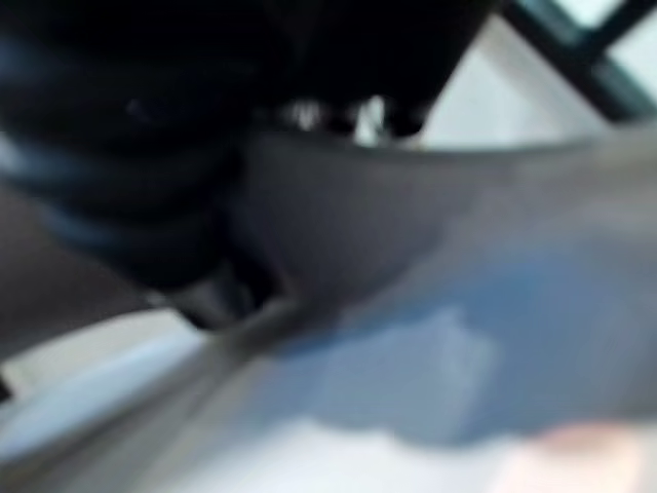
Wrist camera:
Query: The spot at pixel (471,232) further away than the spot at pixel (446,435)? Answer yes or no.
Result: yes
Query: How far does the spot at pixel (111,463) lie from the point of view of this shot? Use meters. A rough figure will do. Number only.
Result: 0.10
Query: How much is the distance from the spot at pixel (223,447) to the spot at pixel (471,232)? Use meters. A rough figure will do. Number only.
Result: 0.10
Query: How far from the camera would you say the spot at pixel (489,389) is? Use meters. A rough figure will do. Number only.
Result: 0.08
